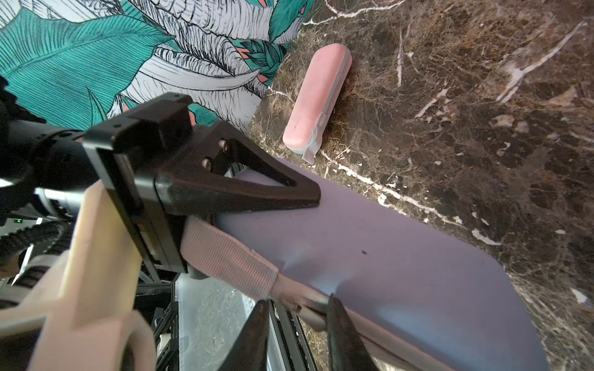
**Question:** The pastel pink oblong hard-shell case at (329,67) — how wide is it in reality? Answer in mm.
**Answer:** 67 millimeters wide.

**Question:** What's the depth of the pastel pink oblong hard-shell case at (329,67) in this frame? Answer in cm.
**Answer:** The camera is 33.5 centimeters from the pastel pink oblong hard-shell case at (329,67).

